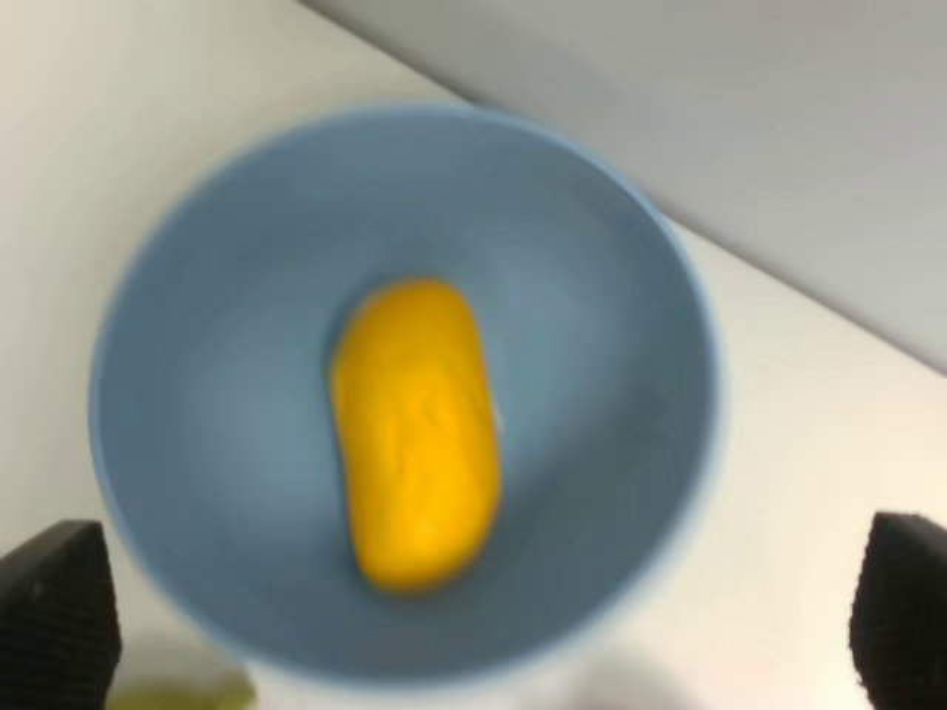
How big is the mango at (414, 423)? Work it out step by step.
Physical size ≈ 11.4 cm
Edges: (395, 284), (437, 584)
Size in the image = √((437 − 395)² + (584 − 284)²) = 303 px
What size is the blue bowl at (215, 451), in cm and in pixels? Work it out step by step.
Physical size ≈ 19.7 cm
Edges: (119, 527), (685, 266)
Size in the image = √((685 − 119)² + (527 − 266)²) = 623 px
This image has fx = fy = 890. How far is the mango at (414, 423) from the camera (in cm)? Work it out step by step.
Distance from the camera = focal length × physical size / size in the image = 890 × 11.4 / 303 = 33.5 cm
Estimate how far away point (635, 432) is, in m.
0.32
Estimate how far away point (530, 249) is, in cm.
35.0
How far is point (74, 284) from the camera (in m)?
0.39
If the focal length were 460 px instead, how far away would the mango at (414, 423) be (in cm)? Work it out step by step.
Distance from the camera = focal length × physical size / size in the image = 460 × 11.4 / 303 = 17.3 cm
